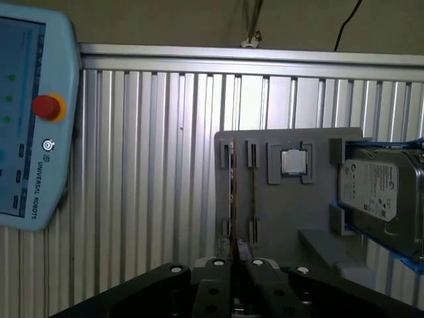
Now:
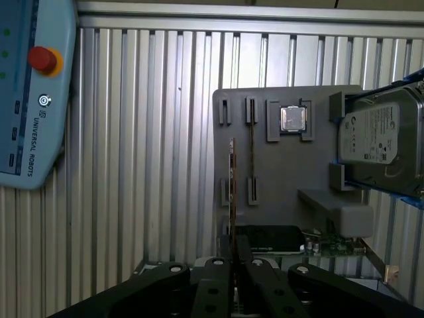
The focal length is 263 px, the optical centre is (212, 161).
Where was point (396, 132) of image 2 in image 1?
[395, 193]
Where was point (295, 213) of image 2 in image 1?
[296, 253]
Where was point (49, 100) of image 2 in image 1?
[53, 144]
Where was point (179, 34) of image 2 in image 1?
[181, 75]
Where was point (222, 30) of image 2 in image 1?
[223, 72]
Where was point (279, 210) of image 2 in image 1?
[279, 249]
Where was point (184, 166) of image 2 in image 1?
[186, 206]
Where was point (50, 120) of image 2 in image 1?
[53, 164]
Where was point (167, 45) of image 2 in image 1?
[169, 86]
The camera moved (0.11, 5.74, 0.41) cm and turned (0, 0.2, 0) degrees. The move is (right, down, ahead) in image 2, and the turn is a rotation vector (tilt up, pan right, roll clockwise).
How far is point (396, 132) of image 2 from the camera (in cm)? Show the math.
In image 1: (395, 193)
Lens distortion: small
With the camera's turn undone = (395, 193) rotated by (0, -0.2, 0) degrees = (394, 193)
Shift in y = 193 - 132 = 61 px
Pixels from centre = 193 - 161 = 32 px
Depth = (focal length · move down - pixels from centre · move ahead) / shift = (263 · 5.74 - 32 · 0.41) / 61 = (1509.62 - 13.12) / 61 = 1496.5 / 61 = 24.5 cm
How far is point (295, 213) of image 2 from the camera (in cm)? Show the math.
In image 1: (296, 253)
Lens distortion: small
With the camera's turn undone = (296, 253) rotated by (0, -0.2, 0) degrees = (295, 253)
Shift in y = 253 - 213 = 40 px
Pixels from centre = 253 - 161 = 92 px
Depth = (focal length · move down - pixels from centre · move ahead) / shift = (263 · 5.74 - 92 · 0.41) / 40 = (1509.62 - 37.72) / 40 = 1471.9 / 40 = 36.8 cm
